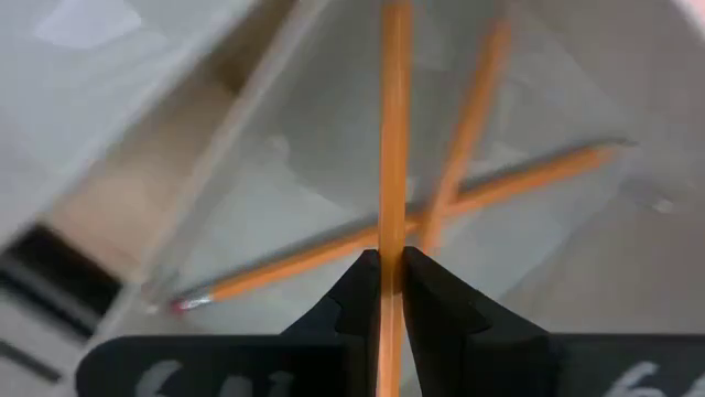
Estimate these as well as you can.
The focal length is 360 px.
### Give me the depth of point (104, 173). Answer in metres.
around 0.136 m

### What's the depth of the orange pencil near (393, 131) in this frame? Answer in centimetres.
around 9.3 cm

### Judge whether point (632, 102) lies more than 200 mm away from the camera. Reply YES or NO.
NO

